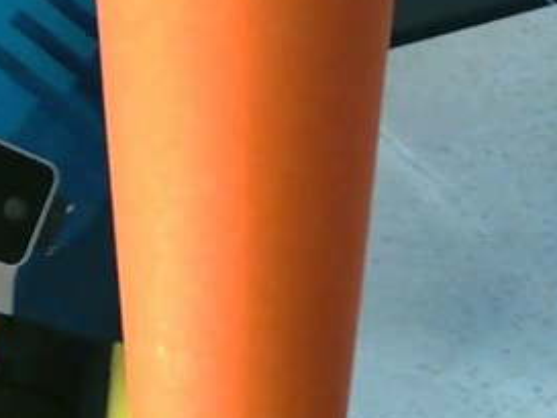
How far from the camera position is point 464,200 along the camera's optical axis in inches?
23.09

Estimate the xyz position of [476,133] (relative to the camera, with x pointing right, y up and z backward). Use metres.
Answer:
(0.151, 0.058, -0.625)

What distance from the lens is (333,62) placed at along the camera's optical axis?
46 millimetres

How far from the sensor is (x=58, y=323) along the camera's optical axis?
79.4cm

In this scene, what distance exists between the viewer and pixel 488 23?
70.8 cm

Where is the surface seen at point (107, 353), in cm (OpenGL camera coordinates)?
(-6.4, -5.4, -29.4)

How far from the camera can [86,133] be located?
81.2 centimetres

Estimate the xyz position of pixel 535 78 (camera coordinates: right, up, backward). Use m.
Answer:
(0.191, 0.098, -0.611)

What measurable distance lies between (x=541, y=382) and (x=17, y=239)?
0.296 meters

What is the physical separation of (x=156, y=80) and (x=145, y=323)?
1.7cm

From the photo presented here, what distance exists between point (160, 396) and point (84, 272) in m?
0.779

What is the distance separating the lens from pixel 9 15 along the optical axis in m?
0.767

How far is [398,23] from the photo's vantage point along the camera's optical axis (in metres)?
0.791

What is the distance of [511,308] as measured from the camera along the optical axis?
1.611 feet

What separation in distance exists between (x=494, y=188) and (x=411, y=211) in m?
0.077

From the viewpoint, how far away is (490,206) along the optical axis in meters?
0.561

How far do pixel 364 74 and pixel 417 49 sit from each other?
0.756 metres

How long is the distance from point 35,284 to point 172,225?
774mm
